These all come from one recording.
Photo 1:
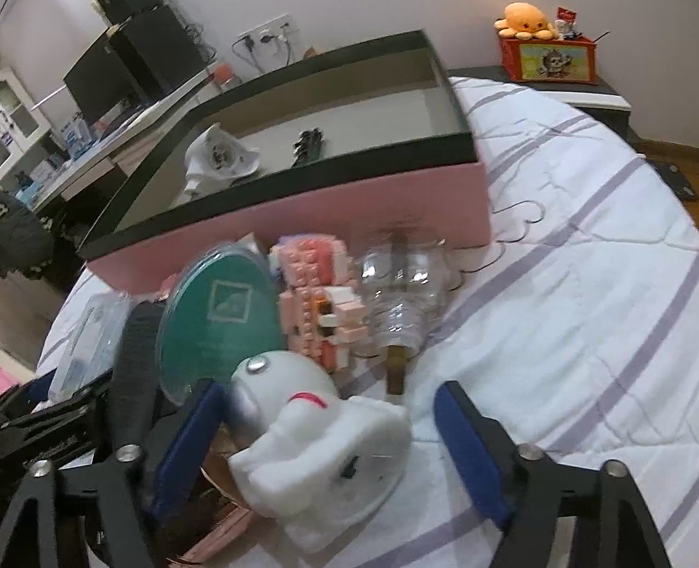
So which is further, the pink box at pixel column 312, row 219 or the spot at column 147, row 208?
The spot at column 147, row 208.

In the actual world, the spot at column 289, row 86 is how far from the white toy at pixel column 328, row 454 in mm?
345 mm.

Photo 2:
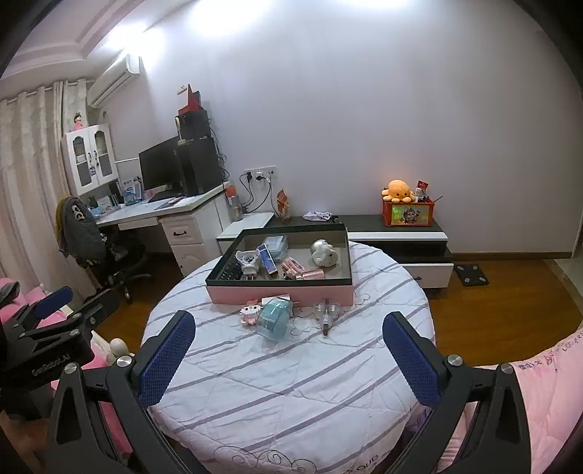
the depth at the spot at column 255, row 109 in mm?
1333 mm.

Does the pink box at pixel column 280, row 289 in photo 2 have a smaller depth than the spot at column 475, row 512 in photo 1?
No.

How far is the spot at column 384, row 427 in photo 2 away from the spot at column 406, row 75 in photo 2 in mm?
1688 mm.

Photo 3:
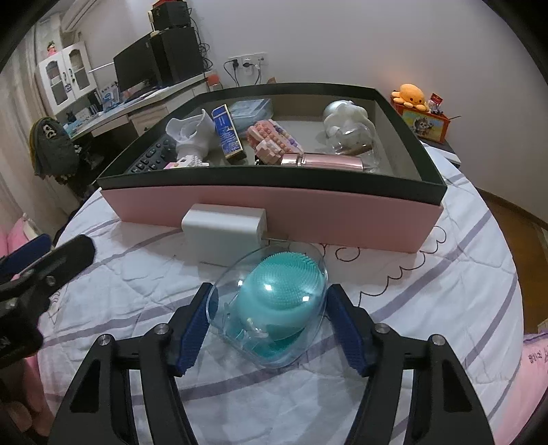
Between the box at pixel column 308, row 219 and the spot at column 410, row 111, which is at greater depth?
The spot at column 410, row 111.

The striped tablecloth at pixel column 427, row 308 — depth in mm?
99 mm.

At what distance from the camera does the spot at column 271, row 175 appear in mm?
110 mm.

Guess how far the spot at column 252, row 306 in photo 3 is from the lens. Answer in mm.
97 mm.

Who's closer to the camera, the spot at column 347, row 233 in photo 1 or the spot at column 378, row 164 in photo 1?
The spot at column 378, row 164 in photo 1.

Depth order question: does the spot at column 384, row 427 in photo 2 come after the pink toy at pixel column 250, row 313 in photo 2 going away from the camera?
No.

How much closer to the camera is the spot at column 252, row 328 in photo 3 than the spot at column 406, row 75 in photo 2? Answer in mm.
877 mm.

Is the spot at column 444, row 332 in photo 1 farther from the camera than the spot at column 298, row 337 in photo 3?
Yes.

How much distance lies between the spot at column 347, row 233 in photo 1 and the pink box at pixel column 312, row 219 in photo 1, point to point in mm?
17 mm.

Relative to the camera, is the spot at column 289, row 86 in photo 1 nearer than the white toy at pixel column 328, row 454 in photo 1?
No.

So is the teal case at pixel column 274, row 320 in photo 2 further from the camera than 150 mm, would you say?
Yes.

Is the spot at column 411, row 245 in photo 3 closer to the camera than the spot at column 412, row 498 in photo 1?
No.

